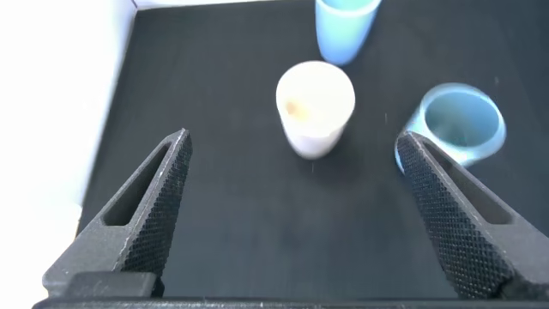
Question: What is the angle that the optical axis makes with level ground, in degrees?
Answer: 66 deg

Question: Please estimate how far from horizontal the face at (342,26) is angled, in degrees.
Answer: 83 deg

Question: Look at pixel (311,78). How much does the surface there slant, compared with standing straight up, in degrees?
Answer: 14 deg

